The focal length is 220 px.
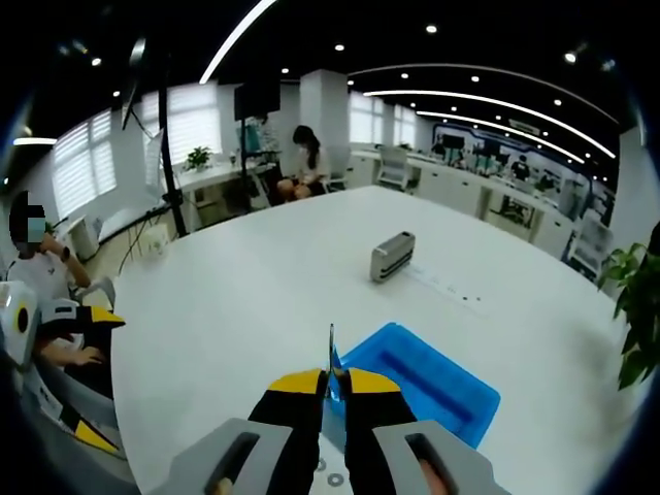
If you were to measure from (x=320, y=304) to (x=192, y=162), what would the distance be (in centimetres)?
289.0

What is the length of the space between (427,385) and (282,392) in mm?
215

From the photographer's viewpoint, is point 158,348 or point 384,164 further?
point 384,164

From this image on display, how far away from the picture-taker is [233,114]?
3.116m

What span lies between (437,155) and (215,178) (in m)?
5.056

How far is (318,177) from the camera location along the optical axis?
2045 mm

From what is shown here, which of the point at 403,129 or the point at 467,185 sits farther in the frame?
the point at 403,129

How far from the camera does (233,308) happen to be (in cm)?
32.9

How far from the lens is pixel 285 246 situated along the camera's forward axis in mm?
503

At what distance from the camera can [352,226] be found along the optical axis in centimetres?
61.1

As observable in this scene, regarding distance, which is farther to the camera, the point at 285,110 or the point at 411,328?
the point at 285,110

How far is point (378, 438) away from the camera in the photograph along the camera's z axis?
0.046 m

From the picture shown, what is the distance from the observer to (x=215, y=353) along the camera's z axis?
0.829 ft

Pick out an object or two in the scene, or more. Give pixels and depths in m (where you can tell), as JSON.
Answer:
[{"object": "grey block", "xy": [392, 257], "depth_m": 0.375}, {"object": "tweezers", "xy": [333, 363]}]

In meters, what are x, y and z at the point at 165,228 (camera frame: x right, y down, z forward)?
(-0.439, -0.094, 0.447)

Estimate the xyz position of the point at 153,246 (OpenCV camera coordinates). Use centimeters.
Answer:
(-46.3, -4.4, 42.4)

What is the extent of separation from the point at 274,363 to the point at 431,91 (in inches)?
206.51

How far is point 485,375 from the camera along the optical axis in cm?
21.5
